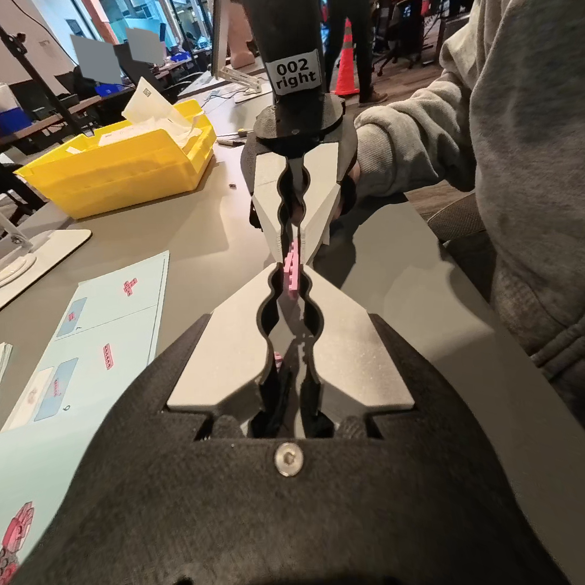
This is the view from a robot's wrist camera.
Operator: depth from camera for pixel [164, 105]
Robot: Estimated at 494 millimetres.
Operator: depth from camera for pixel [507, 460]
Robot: Estimated at 123 millimetres.
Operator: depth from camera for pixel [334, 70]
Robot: Estimated at 3551 millimetres.
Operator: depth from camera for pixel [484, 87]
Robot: Estimated at 155 millimetres.
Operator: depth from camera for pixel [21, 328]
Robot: Estimated at 288 millimetres.
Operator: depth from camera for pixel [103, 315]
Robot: Estimated at 269 millimetres.
